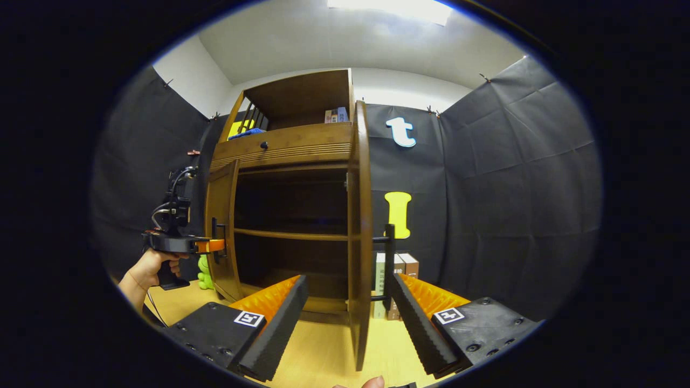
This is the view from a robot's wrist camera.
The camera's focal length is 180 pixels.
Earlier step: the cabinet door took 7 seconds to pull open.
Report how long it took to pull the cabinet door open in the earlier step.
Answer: 7 seconds
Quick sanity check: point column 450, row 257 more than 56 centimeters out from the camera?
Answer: Yes.
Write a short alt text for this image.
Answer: A fisheye view of a wooden cabinet with its doors open, in front of black curtains, with gripper jaws in the foreground.
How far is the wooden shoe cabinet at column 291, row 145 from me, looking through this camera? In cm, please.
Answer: 50.7 centimeters.
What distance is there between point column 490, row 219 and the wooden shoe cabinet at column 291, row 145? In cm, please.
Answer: 94.5 centimeters.
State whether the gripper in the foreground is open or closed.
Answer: The gripper is open, with its two jaws spread apart.
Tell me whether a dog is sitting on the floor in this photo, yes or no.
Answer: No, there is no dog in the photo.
